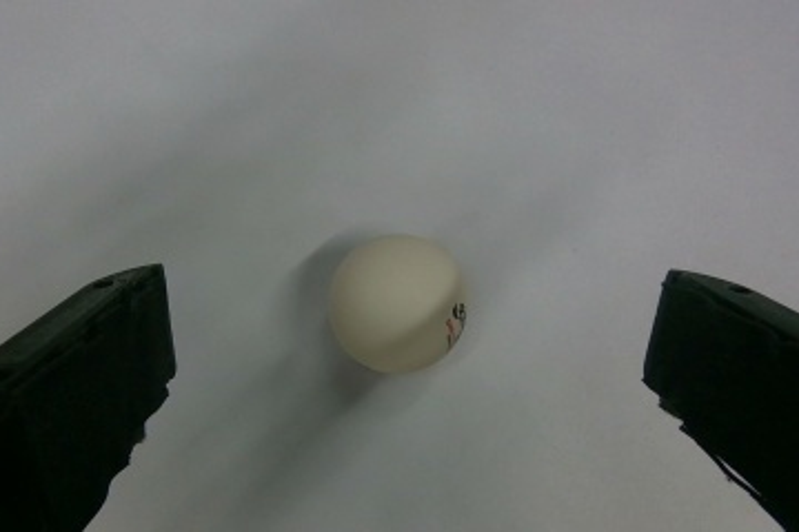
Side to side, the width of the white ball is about 36 mm.
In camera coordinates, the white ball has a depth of 123 mm.
